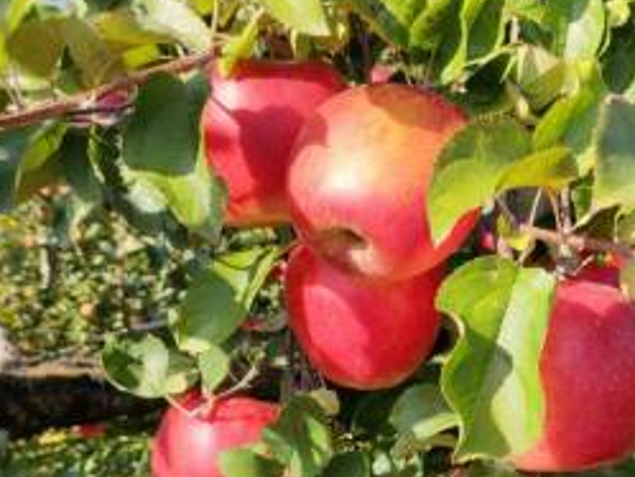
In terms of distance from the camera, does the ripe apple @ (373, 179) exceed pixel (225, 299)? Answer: No.
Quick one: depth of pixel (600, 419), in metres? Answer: From the viewpoint of this photo, pixel (600, 419) is 0.787 m away.
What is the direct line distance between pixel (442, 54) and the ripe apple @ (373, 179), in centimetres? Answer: The 3D distance between pixel (442, 54) and the ripe apple @ (373, 179) comes to 7.2 cm.
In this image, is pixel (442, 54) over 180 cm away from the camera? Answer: No.
